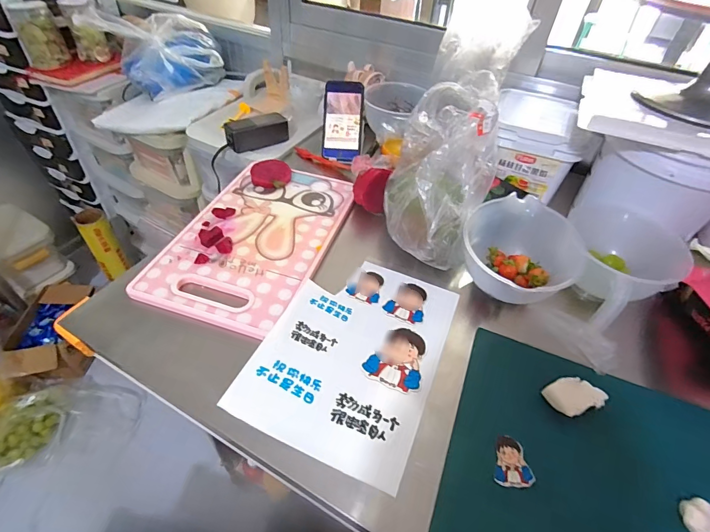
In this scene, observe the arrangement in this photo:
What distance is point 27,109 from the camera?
114.9 cm

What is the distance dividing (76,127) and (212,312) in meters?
0.96

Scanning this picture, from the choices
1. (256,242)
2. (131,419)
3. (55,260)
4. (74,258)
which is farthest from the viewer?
(74,258)

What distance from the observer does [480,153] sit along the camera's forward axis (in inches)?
20.84

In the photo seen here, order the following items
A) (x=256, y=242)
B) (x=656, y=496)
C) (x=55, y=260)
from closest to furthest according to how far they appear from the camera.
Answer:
(x=656, y=496) < (x=256, y=242) < (x=55, y=260)

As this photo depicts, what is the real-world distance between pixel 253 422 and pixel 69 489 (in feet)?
3.20

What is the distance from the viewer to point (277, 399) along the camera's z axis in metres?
0.43

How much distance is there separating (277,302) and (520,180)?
495 millimetres

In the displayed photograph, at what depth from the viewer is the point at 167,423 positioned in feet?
3.74

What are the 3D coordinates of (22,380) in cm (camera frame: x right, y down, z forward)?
(-92.9, 32.0, 105.7)

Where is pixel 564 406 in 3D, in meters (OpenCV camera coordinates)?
(0.235, 0.158, 0.424)

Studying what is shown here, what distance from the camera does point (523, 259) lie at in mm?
554

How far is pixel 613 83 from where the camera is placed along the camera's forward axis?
2.049 feet

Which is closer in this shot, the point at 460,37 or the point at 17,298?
the point at 460,37

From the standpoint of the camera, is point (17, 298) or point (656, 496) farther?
point (17, 298)

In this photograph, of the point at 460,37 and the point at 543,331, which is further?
the point at 460,37

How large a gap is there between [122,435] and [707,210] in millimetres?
1414

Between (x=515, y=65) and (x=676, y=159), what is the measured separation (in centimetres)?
38.5

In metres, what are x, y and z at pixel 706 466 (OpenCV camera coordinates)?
(0.368, 0.210, 0.397)

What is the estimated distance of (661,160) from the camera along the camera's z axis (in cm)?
51.2

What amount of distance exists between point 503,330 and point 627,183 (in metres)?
0.29

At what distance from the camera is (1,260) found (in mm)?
1149

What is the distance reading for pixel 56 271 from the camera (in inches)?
50.01
